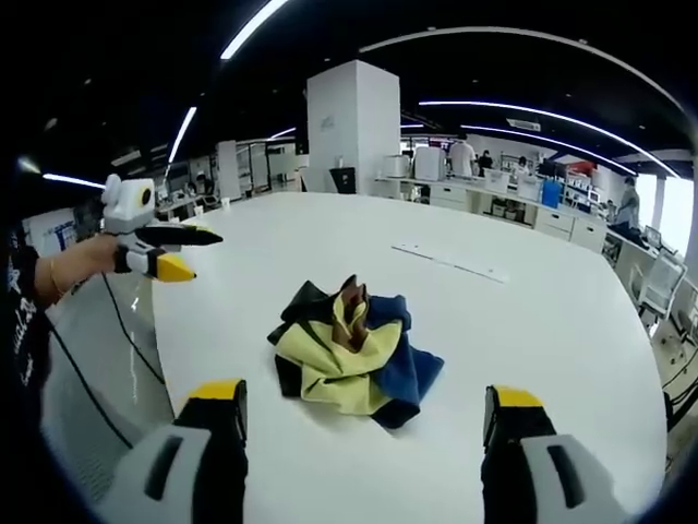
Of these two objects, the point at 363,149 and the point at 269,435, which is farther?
the point at 363,149

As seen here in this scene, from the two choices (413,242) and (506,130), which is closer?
(413,242)

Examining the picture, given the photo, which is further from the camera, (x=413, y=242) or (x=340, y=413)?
(x=413, y=242)

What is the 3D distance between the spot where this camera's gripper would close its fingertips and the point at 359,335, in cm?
9.8

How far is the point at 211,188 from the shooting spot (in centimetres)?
438.6

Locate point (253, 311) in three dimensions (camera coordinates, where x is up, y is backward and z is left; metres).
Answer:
(-0.055, -0.364, 0.187)

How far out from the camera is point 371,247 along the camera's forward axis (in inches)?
23.65

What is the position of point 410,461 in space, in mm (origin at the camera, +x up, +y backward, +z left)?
(-164, -157, -44)

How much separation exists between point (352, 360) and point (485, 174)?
233.3 cm

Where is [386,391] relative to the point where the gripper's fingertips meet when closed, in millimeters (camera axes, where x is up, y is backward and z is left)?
(-52, -74, -13)

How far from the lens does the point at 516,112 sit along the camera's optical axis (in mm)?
3272

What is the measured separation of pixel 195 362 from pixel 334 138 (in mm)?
3136

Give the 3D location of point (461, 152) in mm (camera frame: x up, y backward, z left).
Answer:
(2327, -3440, -1827)

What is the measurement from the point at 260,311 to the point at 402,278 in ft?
0.90

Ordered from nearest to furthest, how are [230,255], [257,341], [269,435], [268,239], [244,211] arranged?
[269,435], [257,341], [230,255], [268,239], [244,211]

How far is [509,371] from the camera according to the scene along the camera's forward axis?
23.3 centimetres

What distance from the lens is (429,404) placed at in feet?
0.69

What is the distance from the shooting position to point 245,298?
399mm

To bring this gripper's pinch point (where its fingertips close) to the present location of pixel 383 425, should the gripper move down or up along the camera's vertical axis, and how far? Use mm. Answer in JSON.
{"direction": "down", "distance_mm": 88}

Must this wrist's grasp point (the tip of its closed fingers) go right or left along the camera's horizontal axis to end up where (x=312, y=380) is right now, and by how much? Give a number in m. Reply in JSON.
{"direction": "left", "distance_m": 0.060}

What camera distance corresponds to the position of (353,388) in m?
0.20

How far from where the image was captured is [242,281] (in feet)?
1.51

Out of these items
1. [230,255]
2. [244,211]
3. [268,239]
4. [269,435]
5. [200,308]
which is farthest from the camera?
[244,211]

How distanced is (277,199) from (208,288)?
1.26m

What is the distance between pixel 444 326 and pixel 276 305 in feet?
0.91

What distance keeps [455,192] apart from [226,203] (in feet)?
6.86

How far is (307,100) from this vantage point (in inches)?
103.26
